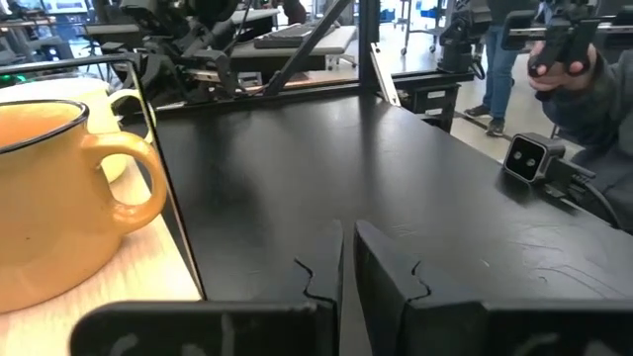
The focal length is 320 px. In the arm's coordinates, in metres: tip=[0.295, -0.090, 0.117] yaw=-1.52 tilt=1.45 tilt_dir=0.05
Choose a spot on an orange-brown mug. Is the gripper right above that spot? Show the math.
Orange-brown mug: pixel (49, 198)
Spot straight below the gripper: below the picture
Offset right in the picture: about -0.158 m
Offset up in the picture: about 0.062 m
Picture right, in the arm's axes = (cos(yaw), sin(yaw)) = (cos(-1.52), sin(-1.52)) = (0.051, -0.999)
Picture up, in the arm's axes = (-sin(yaw), cos(yaw)) = (0.999, 0.051)
Move = offset right * picture right + offset up * picture up = -0.158 * (0.051, -0.999) + 0.062 * (0.999, 0.051) = (0.054, 0.161) m
New position = tip + move = (0.295, -0.090) + (0.054, 0.161) = (0.349, 0.071) m
Length of the move = sqrt(0.054^2 + 0.161^2) = 0.170 m
Lined up (within 0.02 m)? 0.170 >= 0.02, so no
